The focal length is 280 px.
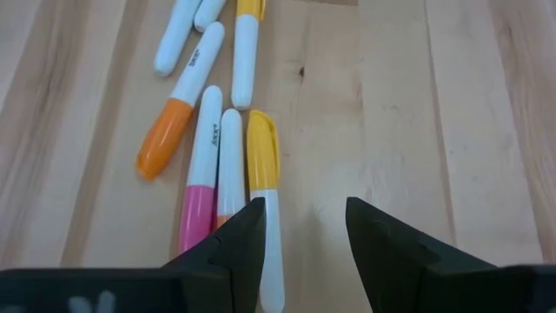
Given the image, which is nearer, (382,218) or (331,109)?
(382,218)

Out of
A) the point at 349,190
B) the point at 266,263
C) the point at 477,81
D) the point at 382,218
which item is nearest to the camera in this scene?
the point at 382,218

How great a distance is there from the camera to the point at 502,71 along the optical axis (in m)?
0.166

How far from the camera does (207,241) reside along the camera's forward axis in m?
0.070

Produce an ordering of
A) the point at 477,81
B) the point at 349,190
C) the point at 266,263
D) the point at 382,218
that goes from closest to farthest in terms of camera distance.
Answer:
the point at 382,218 → the point at 266,263 → the point at 349,190 → the point at 477,81

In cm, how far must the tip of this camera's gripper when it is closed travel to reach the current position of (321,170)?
3.3

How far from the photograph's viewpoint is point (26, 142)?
0.423 feet

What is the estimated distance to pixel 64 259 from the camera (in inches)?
4.62

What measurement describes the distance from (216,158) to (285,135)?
3.7 cm

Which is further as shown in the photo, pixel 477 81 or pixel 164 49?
pixel 477 81

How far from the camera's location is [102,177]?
12.8 centimetres

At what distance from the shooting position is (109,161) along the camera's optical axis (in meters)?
0.130

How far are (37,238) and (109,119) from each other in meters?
0.059

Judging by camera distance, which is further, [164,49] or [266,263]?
[164,49]

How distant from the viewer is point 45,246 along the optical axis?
118mm

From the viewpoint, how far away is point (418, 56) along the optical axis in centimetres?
16.3

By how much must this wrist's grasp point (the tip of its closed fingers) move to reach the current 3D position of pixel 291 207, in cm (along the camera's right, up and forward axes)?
(-0.5, -0.5, 2.3)

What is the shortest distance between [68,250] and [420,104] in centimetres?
18.4

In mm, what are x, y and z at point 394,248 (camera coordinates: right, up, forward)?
(28, -22, 69)

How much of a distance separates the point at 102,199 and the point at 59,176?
23mm

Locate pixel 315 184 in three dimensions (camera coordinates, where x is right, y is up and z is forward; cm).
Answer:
(1.8, -1.3, 13.6)

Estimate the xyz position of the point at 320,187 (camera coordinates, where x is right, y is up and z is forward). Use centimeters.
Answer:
(2.0, -1.4, 13.6)

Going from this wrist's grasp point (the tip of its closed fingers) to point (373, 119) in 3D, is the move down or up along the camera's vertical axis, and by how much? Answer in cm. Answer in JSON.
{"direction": "up", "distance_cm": 3.9}

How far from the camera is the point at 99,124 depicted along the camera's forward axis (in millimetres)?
135

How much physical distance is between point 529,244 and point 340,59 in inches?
5.25

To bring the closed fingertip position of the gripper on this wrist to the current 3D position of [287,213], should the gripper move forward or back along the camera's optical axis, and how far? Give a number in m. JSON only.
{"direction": "forward", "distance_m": 0.022}

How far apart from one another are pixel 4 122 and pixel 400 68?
0.662 ft
